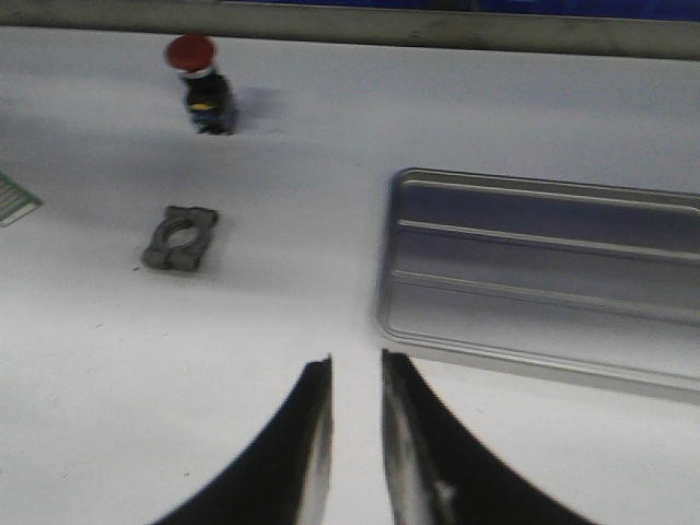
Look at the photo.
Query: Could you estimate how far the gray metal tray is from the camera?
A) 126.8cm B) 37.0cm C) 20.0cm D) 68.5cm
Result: B
